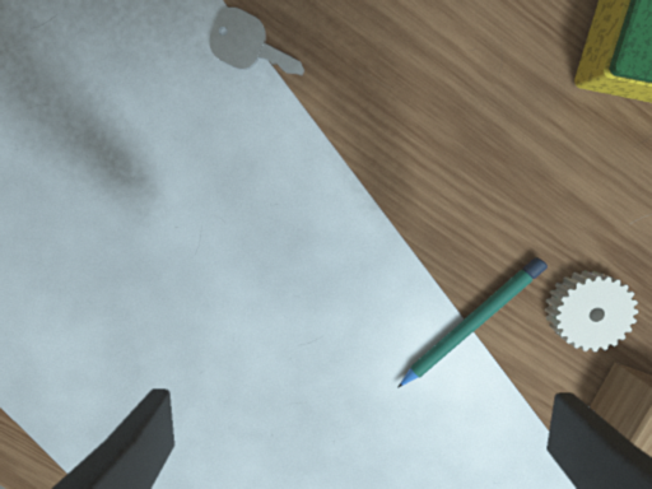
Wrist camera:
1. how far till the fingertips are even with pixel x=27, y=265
4.0 inches
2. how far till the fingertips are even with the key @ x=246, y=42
3.9 inches
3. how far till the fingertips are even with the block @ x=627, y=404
2.8 inches
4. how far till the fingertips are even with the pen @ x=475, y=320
3.4 inches
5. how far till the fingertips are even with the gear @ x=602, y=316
3.3 inches
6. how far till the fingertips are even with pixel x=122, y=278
3.9 inches
